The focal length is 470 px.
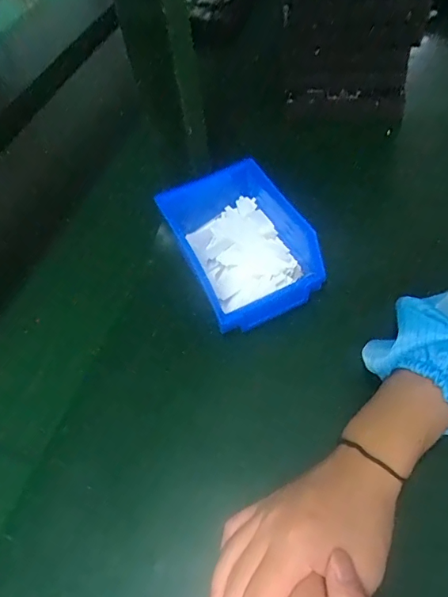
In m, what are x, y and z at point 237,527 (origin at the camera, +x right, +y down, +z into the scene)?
(0.009, 0.155, 0.319)

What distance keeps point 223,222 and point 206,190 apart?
40mm

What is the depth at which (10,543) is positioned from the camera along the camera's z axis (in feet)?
1.144

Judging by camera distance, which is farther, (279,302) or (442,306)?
(279,302)

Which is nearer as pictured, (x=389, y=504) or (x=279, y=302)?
(x=389, y=504)

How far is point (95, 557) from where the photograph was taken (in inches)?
13.24

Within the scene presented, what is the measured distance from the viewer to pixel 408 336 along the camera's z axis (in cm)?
32.8

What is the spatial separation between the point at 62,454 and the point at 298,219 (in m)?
0.279

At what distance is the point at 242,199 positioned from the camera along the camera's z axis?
0.483 metres

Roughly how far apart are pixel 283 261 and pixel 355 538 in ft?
0.781

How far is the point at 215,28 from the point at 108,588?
81.8 cm

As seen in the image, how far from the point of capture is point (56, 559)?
1.108 feet

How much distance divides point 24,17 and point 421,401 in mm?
1287

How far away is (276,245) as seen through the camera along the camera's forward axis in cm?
44.9

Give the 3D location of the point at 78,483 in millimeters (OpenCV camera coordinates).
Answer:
(-113, 143, 366)

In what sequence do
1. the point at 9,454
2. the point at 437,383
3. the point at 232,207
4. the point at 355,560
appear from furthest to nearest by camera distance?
the point at 232,207, the point at 9,454, the point at 437,383, the point at 355,560

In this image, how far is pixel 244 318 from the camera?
16.16 inches

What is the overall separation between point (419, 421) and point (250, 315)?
0.522 feet

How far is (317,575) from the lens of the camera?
276 millimetres

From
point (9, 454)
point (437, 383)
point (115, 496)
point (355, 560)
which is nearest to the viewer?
point (355, 560)

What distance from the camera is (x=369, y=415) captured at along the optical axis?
13.09 inches

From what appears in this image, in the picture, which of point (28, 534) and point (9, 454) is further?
point (9, 454)

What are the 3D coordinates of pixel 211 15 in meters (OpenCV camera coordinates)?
(-0.020, -0.473, 0.788)
